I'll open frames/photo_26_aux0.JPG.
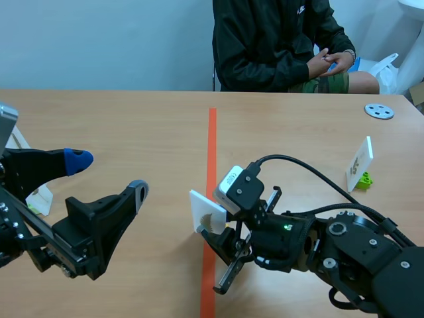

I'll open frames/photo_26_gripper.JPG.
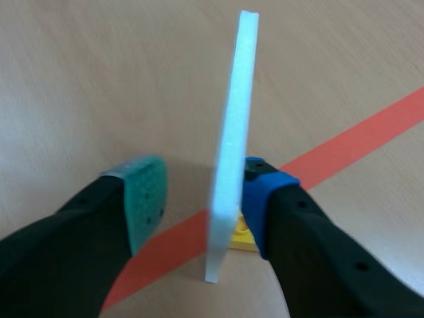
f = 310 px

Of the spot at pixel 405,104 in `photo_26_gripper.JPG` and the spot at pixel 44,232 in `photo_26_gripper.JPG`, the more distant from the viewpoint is the spot at pixel 405,104 in `photo_26_gripper.JPG`.
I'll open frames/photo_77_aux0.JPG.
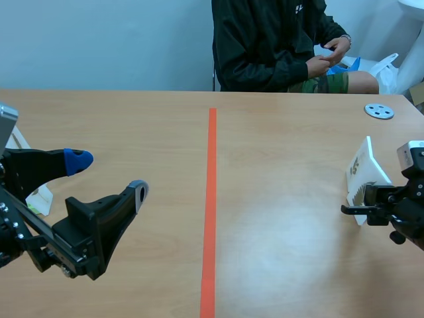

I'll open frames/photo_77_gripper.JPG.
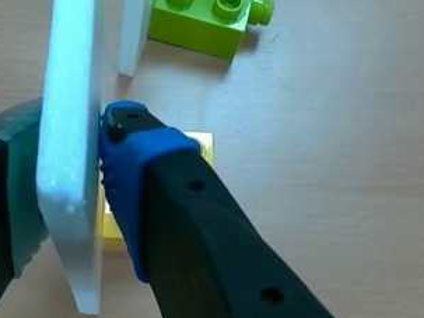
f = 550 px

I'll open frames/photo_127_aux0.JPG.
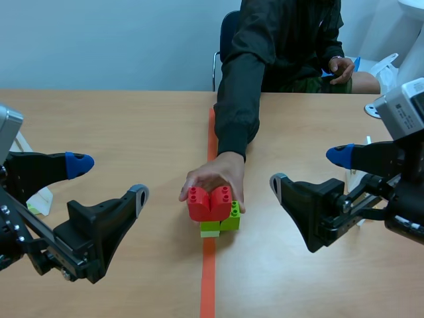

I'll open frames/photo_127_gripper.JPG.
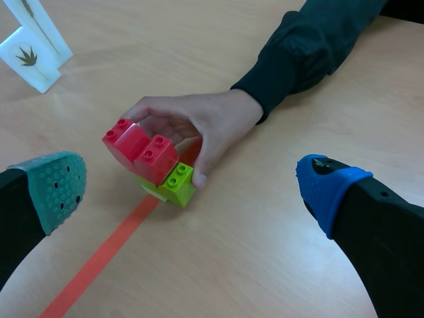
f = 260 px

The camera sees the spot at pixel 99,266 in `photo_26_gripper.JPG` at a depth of 93 mm.
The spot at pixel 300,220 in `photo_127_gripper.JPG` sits 291 mm from the camera.
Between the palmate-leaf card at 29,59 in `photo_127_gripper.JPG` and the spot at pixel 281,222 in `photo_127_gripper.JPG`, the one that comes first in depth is the spot at pixel 281,222 in `photo_127_gripper.JPG`.
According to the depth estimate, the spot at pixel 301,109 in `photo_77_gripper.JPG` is 201 mm from the camera.
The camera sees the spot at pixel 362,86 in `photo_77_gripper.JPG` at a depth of 209 mm.
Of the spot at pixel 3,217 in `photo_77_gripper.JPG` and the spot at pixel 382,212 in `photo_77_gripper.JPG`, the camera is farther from the spot at pixel 382,212 in `photo_77_gripper.JPG`.
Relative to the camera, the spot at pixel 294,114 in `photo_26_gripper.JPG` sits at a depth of 210 mm.
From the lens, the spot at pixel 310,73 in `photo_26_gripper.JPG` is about 226 mm away.
